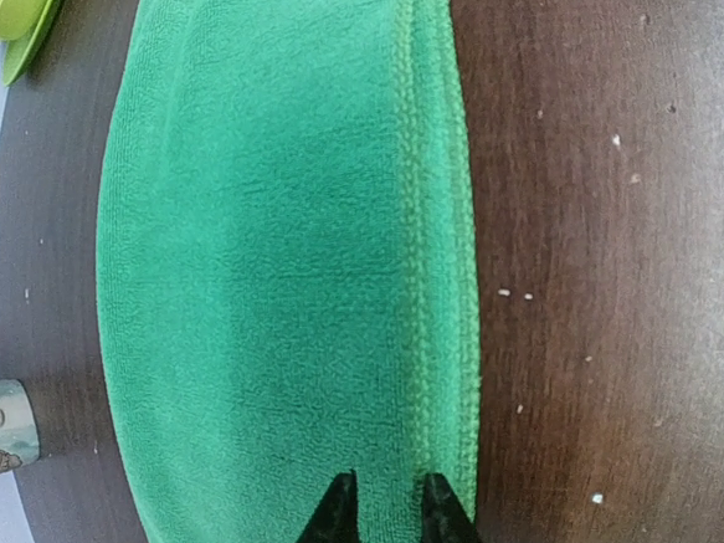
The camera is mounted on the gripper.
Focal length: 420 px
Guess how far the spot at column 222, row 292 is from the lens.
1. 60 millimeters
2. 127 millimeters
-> 2
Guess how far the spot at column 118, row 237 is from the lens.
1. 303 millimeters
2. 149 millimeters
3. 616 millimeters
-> 2
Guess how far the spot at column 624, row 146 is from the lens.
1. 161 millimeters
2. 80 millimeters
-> 2
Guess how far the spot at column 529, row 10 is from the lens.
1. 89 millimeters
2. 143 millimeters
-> 1
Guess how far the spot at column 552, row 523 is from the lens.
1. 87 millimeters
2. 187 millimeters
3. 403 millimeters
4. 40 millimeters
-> 1
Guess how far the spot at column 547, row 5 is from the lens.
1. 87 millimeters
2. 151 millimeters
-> 1
